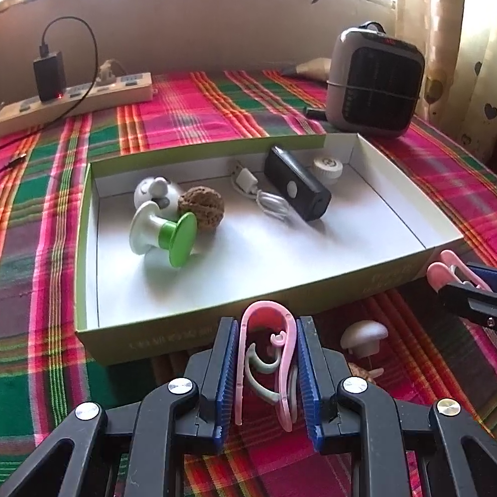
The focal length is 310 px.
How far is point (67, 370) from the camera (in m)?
0.13
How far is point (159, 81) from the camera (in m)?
0.45
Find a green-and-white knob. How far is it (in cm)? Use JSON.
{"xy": [165, 233], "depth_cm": 17.0}
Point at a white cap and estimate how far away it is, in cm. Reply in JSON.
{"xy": [327, 167], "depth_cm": 25.0}
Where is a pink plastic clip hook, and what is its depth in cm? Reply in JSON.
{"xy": [265, 305], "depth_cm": 11.6}
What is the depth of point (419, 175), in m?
0.31
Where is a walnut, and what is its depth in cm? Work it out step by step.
Position in the image: (201, 208)
Edges: (183, 192), (221, 221)
Apparent size = √((221 − 183)² + (221 − 192)²) = 48 px
Physical size ≈ 3.1 cm
Distance from the camera = focal length × physical size / apparent size = 310 × 3.1 / 48 = 20.0 cm
